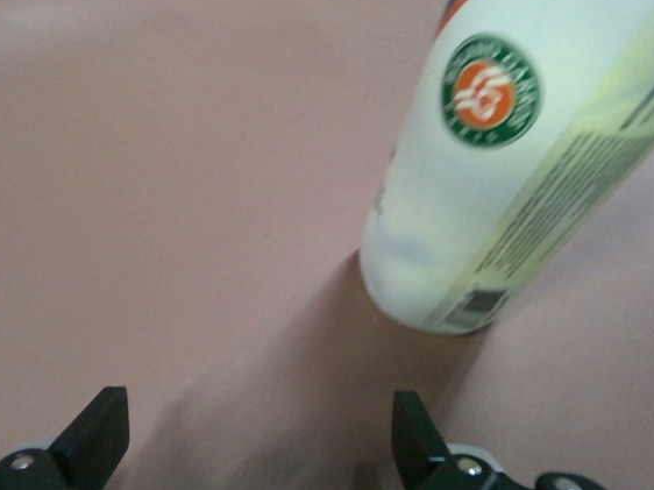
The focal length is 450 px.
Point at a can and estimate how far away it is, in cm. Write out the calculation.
Position in the image: (507, 162)
Edge pixels: (413, 101), (624, 179)
Size in pixels = sqrt((624 - 413)^2 + (179 - 101)^2) = 225 px
Real size ≈ 6.7 cm
Depth = focal length * real size / size in pixels = 450 * 6.7 / 225 = 13.4 cm
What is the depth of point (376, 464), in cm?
16.6
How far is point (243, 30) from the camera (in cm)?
35.6
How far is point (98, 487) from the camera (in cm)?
12.8
